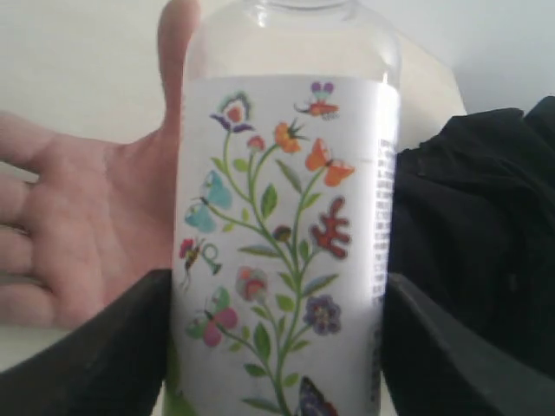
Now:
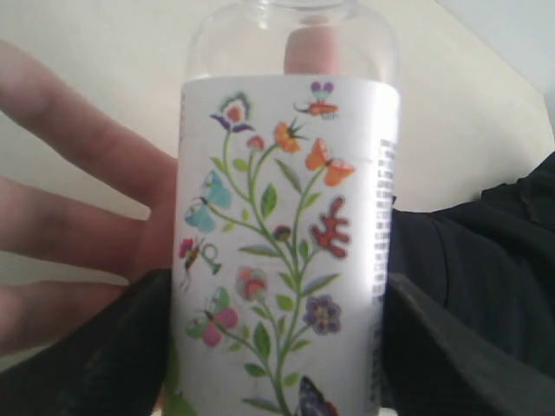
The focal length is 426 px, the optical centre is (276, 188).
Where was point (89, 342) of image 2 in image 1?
on the gripper
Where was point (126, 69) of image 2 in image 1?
[27, 70]
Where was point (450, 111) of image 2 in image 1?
hidden
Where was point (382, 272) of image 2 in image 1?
on the gripper
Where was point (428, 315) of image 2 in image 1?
on the gripper
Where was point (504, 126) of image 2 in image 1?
[409, 103]
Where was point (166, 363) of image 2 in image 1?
on the gripper
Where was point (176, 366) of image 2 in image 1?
on the gripper
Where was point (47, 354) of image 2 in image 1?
on the gripper
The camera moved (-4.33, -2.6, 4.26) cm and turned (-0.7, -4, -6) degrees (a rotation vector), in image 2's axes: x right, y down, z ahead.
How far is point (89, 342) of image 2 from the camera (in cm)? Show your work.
Same point in image 1: it moves with the camera, so can't triangulate
Depth ≈ 7.9 cm
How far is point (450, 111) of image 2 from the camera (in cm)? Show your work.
Same point in image 1: hidden, so can't triangulate
Depth ≈ 43.8 cm
